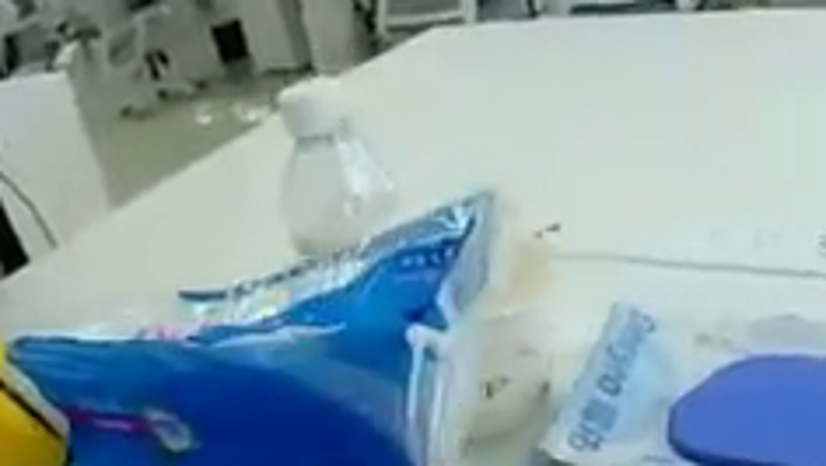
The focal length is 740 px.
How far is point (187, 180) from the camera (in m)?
0.829
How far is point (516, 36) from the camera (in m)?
1.076
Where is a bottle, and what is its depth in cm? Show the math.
Location: (341, 197)
Edges: (281, 187), (366, 145)
Apparent size = sqrt((366 - 281)**2 + (187 - 145)**2) = 95 px
Physical size ~ 4.7 cm
Depth = focal length * physical size / apparent size = 740 * 4.7 / 95 = 36.6 cm
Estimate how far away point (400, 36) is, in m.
3.244
